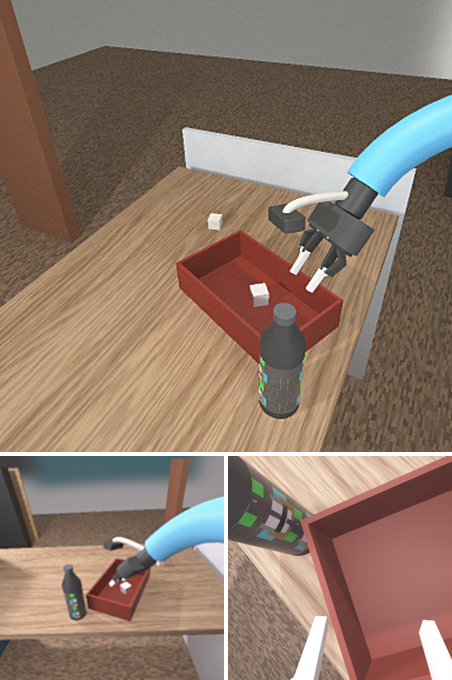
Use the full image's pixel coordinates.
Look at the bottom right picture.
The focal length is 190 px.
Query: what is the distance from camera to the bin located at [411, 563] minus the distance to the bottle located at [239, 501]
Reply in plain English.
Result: The bin located at [411, 563] is farther by 8.3 centimeters.
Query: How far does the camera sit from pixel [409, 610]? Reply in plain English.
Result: Somewhere near 21.7 centimeters.
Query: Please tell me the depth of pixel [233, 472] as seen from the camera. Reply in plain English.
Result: About 13.0 centimeters.
